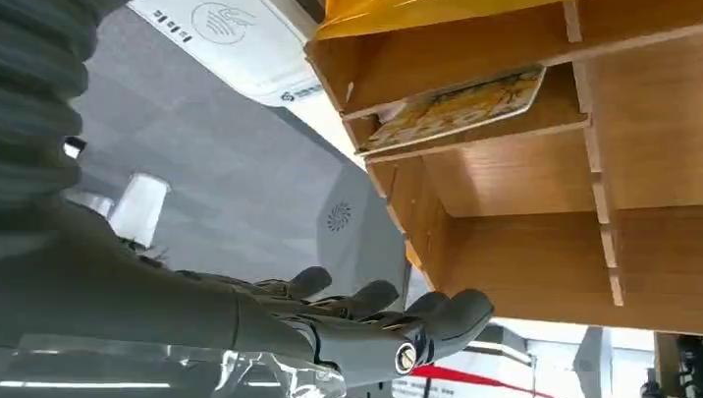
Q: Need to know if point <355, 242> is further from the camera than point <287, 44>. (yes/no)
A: Yes
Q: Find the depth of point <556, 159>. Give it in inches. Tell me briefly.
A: The z-distance from the camera to point <556, 159> is 8.6 inches.
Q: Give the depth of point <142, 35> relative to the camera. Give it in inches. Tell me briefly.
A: Point <142, 35> has a depth from the camera of 55.4 inches.
